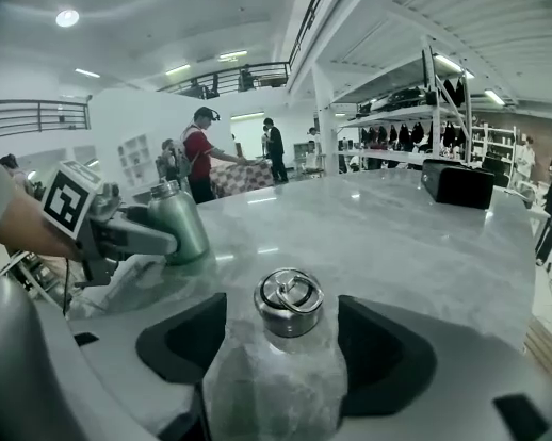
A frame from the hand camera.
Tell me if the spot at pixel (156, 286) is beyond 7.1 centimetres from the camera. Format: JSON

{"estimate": true}

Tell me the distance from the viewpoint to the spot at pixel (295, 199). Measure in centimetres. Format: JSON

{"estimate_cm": 43.1}

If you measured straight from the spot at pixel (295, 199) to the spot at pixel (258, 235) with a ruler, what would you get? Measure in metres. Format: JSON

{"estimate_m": 0.197}

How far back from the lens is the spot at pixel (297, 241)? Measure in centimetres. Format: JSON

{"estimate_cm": 23.7}

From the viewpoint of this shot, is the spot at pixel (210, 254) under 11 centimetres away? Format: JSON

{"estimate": false}

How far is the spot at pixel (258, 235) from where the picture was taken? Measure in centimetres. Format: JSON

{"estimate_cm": 27.2}

